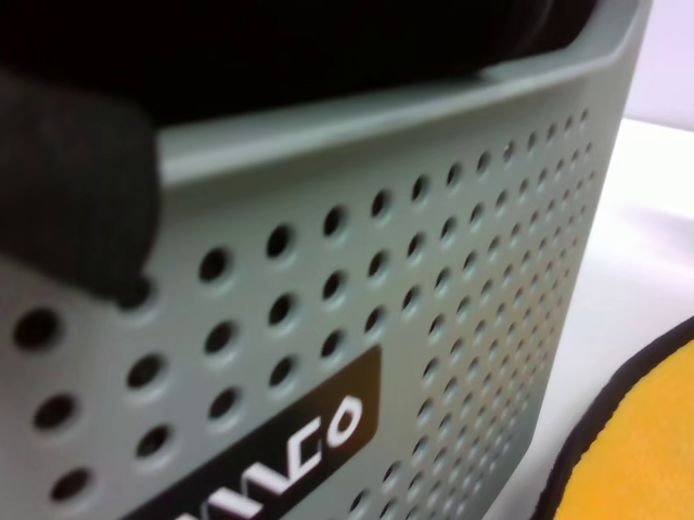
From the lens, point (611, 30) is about 13.2cm away.
